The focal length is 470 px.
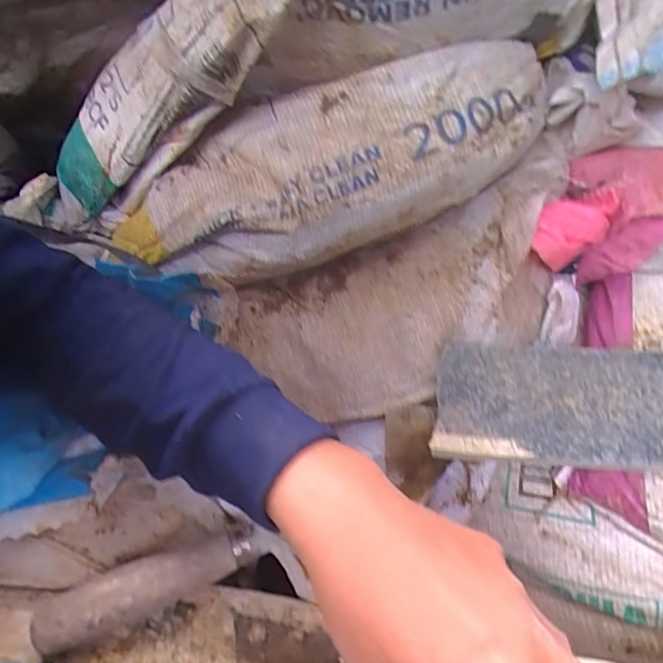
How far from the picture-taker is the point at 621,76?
292 mm

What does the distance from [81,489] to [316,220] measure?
0.760 ft

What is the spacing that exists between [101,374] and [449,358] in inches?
8.06

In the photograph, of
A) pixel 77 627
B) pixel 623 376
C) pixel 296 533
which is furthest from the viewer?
pixel 623 376

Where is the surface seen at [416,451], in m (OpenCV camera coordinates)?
(0.058, 0.082, 0.325)

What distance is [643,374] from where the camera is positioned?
0.917ft

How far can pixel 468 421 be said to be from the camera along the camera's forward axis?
0.286m

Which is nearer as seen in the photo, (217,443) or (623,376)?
(217,443)

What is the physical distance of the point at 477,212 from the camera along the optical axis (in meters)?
0.341

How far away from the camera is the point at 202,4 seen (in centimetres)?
28.6

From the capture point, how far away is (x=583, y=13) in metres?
0.356

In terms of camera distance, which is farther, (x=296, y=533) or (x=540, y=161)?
(x=540, y=161)

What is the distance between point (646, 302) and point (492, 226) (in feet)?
0.393

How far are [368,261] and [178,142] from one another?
0.160 meters

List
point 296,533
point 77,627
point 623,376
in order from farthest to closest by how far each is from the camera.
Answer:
point 623,376 > point 77,627 > point 296,533

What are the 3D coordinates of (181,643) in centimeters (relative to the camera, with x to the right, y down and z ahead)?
(-8.3, 17.3, 26.3)

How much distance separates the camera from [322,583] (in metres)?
0.189

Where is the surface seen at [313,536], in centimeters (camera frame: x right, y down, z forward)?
(-0.7, 8.3, 19.2)

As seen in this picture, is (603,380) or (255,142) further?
(255,142)

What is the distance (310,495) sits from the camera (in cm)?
19.9

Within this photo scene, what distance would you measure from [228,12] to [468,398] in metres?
0.271

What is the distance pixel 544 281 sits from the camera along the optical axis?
343mm

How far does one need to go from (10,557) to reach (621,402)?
0.376 m
